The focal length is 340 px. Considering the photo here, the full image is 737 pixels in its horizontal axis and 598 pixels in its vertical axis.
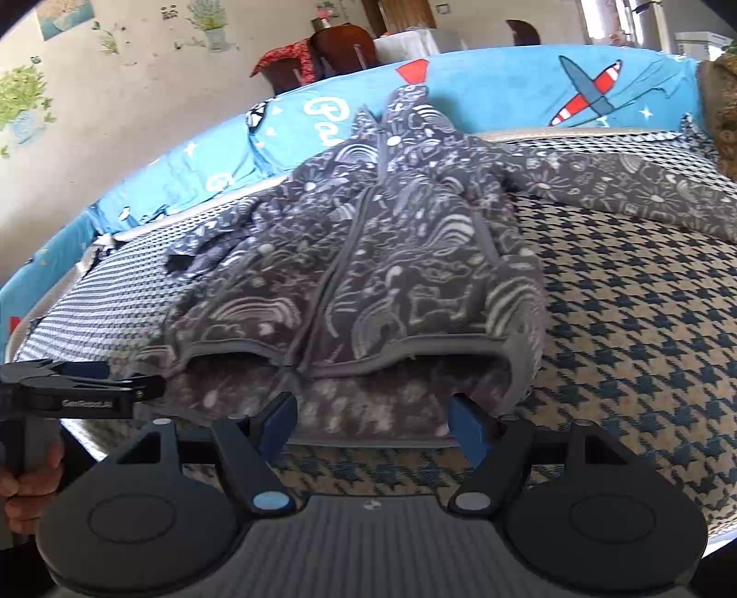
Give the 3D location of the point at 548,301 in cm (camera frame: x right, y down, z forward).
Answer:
(11.9, -1.2, 20.8)

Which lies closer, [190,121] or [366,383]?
[366,383]

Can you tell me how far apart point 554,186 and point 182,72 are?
193.9cm

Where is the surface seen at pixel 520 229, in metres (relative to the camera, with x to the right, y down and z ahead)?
(0.135, -0.081, 0.282)

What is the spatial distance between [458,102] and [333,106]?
0.730 feet

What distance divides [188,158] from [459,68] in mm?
614

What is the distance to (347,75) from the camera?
517 millimetres

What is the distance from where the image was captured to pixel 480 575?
0.124 ft

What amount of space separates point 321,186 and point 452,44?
2.189 m

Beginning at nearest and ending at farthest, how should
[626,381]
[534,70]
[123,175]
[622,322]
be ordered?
[626,381] → [622,322] → [534,70] → [123,175]

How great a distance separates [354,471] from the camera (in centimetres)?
18.1

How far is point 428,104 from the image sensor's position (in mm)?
405

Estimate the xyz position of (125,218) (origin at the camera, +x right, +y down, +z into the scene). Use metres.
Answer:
(-0.724, -0.299, 0.793)

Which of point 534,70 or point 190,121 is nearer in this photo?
point 534,70

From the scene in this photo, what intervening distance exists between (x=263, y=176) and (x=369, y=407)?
598mm

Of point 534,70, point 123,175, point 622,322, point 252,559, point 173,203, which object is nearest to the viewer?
point 252,559

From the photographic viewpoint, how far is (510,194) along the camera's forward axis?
1.091ft

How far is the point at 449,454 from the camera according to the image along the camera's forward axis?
168mm

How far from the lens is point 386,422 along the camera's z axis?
184 millimetres

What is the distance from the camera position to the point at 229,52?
57.39 inches

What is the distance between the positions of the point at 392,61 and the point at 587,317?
2.024 metres

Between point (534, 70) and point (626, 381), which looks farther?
point (534, 70)

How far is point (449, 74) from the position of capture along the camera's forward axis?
458mm
